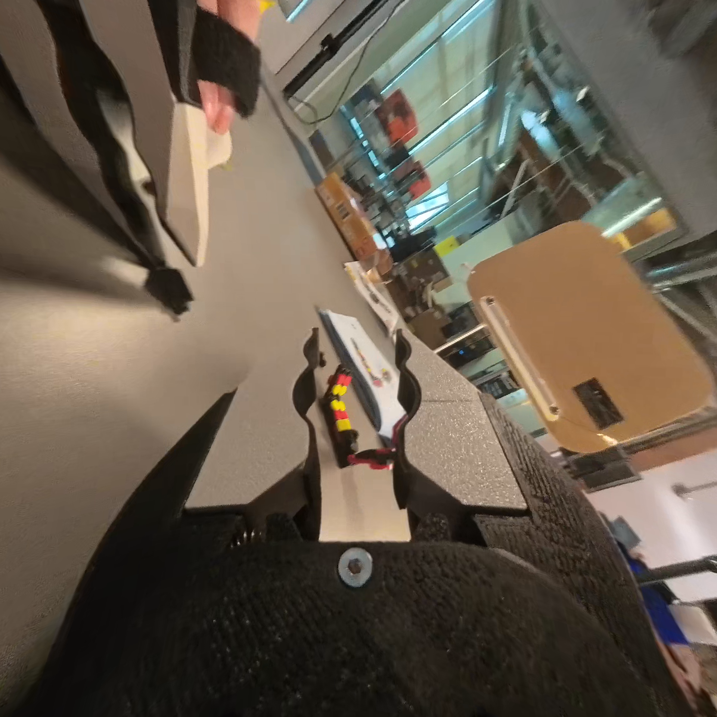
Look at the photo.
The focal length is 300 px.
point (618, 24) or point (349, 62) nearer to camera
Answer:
point (618, 24)
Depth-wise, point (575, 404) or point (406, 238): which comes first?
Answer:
point (575, 404)
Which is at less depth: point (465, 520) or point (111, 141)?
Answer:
point (465, 520)
